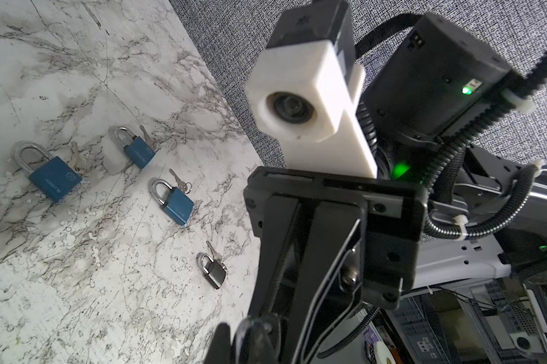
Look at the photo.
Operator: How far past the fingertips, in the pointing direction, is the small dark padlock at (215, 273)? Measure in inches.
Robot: ~9.8 inches
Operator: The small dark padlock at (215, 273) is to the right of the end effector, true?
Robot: no
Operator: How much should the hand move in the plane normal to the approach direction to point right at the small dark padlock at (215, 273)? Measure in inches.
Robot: left by 1.2 inches; down by 8.3 inches
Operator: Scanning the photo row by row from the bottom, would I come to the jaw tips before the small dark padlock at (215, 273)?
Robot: yes
